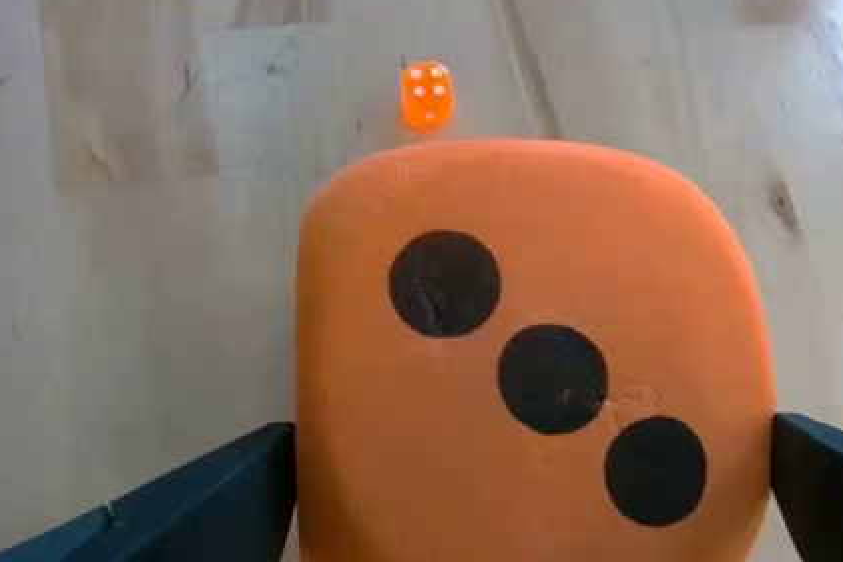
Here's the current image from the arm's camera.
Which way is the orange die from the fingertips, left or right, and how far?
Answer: Left: 0.4 cm.
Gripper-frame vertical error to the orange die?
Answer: Up: 1.3 cm.
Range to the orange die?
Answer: 10.2 cm.
